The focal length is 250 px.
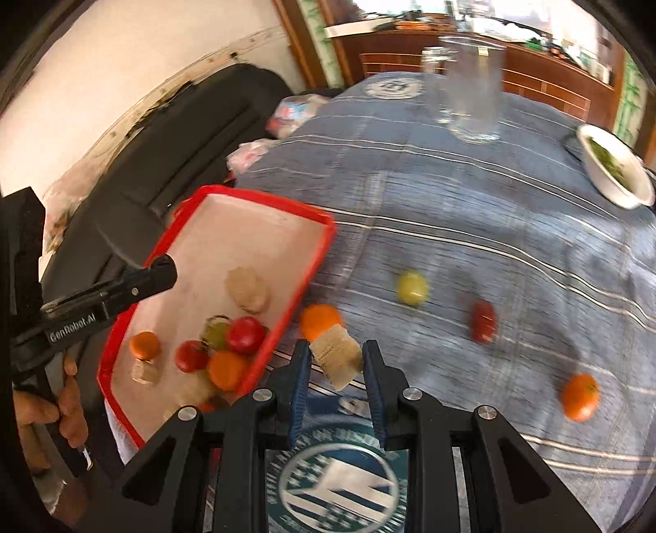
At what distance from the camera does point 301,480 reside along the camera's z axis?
0.14m

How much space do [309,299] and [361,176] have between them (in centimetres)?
13.7

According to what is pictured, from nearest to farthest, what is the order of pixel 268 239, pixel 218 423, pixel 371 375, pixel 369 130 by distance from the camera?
pixel 218 423, pixel 371 375, pixel 268 239, pixel 369 130

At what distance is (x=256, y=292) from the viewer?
20.5 cm

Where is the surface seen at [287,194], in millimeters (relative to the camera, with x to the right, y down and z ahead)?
(-55, -103, 281)

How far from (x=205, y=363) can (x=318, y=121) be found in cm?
39.9

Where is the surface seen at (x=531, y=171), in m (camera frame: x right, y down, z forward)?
(0.249, -0.140, 0.224)

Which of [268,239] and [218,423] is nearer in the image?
[218,423]

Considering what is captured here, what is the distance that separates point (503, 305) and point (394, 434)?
158 mm

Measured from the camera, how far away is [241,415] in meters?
0.07

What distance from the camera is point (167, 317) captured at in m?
0.24

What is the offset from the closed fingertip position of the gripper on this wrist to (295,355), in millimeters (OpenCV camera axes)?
(-18, -5, -24)

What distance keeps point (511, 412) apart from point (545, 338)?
2.58 inches

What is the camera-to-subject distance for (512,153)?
0.24 metres

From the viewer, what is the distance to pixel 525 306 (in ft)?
0.53

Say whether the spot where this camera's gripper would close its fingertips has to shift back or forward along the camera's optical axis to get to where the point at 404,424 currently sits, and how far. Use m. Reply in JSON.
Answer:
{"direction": "back", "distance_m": 0.059}

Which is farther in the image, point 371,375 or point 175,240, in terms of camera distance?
point 175,240

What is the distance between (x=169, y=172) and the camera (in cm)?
71.7

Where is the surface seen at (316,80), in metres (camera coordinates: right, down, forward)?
(-0.101, -1.147, 1.095)

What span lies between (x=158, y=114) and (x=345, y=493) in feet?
4.01

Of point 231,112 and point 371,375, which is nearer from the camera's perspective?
point 371,375

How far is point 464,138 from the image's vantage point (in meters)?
0.28

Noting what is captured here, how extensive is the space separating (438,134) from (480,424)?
35.7cm

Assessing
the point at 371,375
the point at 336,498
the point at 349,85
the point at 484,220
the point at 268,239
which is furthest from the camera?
the point at 349,85

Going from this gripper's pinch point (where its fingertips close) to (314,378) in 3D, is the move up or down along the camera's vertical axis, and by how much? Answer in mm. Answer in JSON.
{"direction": "down", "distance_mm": 38}

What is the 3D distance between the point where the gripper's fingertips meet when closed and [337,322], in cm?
4.8

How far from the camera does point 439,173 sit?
253 millimetres
